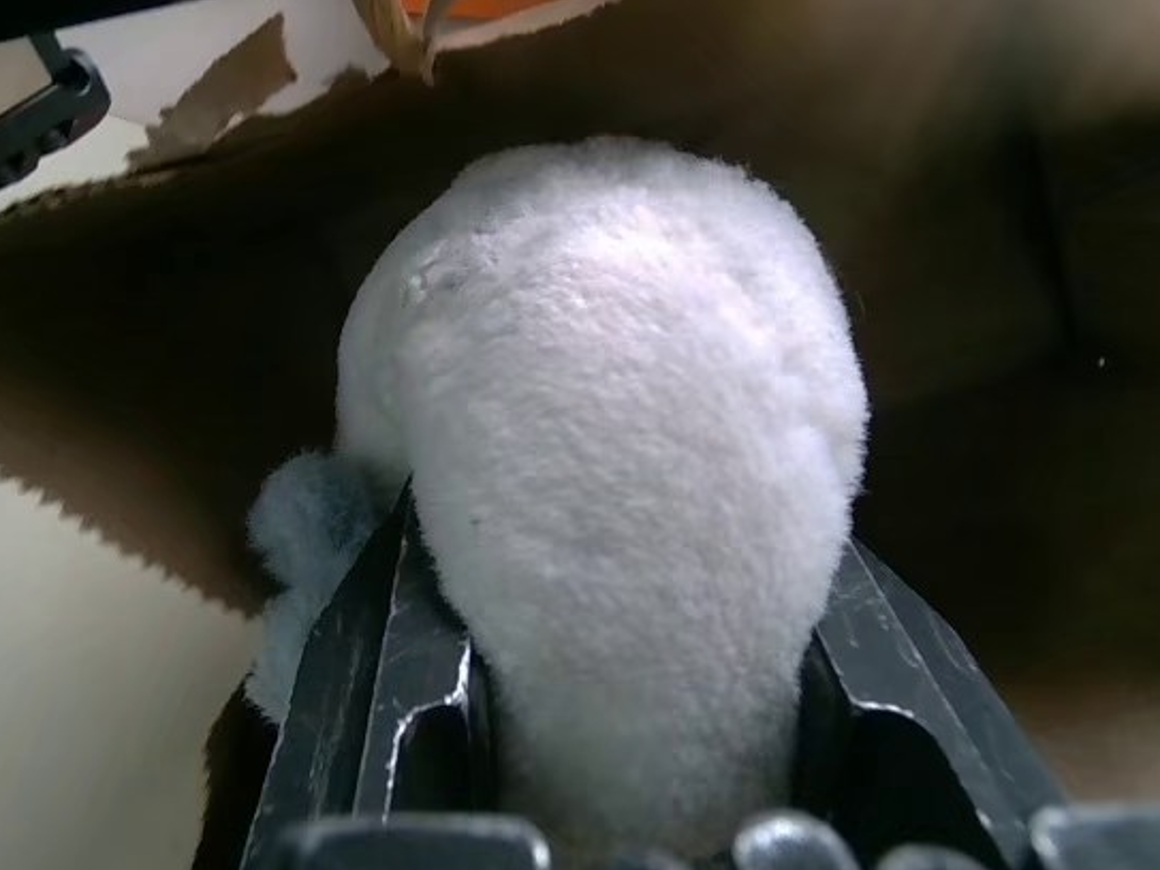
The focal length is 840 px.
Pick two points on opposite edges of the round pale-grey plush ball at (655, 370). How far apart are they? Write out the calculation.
Physical span: about 4.9 cm
Edge pixels: (498, 698), (748, 178)
Span in the image = sqrt((748 - 498)^2 + (698 - 178)^2) = 577 px
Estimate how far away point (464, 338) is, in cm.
6.5
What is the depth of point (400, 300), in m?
0.072
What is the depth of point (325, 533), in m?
0.091
